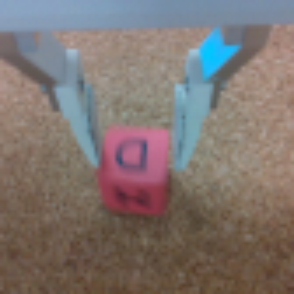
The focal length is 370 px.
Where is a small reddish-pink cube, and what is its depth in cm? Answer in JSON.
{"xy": [134, 173], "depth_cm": 17.9}
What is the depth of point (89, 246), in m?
0.206
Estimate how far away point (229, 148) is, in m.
0.232
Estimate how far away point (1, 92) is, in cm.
26.9
